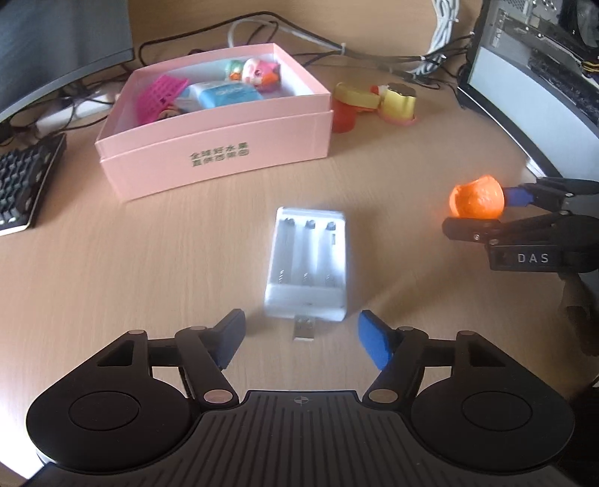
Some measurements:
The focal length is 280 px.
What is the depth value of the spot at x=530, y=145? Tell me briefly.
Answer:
Relative to the camera, the spot at x=530, y=145 sits at a depth of 10.8 inches.
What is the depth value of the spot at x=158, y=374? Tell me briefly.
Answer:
Relative to the camera, the spot at x=158, y=374 sits at a depth of 5.3 inches.
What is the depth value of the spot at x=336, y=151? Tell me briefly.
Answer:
Relative to the camera, the spot at x=336, y=151 sits at a depth of 10.3 inches.
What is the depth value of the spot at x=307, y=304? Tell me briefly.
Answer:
Relative to the camera, the spot at x=307, y=304 sits at a depth of 6.0 inches.
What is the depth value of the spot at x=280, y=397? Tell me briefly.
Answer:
Relative to the camera, the spot at x=280, y=397 sits at a depth of 2.4 inches.
